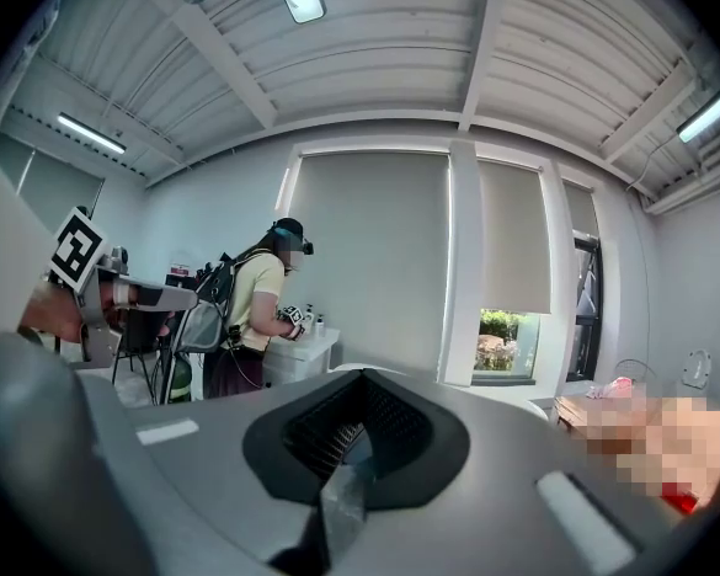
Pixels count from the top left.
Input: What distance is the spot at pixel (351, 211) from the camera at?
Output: Depth: 1.59 meters.
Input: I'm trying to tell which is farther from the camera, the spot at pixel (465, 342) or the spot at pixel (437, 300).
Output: Probably the spot at pixel (437, 300).
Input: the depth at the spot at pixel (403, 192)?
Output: It's 1.51 meters away.
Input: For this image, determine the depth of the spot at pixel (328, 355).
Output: The camera is 1.32 meters from the spot at pixel (328, 355).
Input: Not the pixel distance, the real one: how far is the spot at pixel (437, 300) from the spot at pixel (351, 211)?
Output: Around 1.07 meters, point to point.
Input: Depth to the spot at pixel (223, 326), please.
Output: It's 0.63 meters away.
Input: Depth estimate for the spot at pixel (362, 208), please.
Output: The depth is 1.57 meters.
